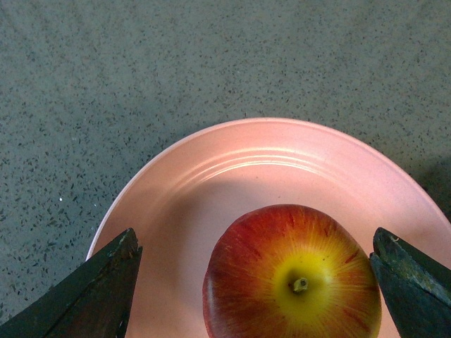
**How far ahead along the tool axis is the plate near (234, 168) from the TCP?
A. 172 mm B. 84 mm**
B. 84 mm

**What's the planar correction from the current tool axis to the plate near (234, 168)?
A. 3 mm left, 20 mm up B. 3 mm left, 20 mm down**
B. 3 mm left, 20 mm down

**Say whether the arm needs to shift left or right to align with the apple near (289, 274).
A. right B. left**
A. right

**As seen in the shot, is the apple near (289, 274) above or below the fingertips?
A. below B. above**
A. below

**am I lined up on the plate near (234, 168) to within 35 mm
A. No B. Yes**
B. Yes

